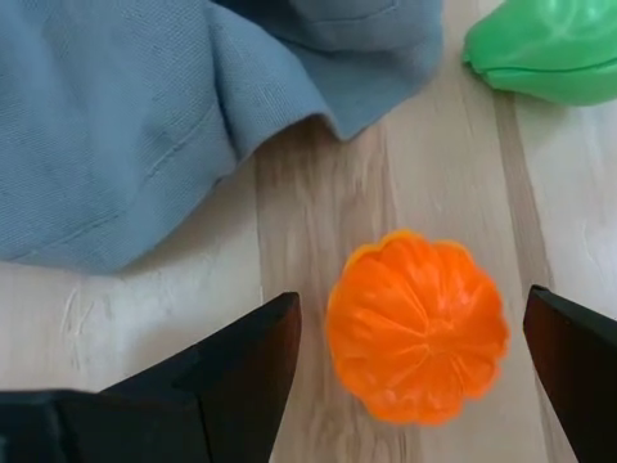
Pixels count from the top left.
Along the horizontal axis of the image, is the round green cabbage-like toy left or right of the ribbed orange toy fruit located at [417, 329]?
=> right
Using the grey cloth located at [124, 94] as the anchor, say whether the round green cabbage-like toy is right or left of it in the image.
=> right
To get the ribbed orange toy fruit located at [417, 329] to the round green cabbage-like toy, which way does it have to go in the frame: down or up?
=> up
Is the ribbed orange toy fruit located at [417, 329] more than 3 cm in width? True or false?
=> true
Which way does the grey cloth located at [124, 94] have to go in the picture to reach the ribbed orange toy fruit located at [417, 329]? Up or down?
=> down
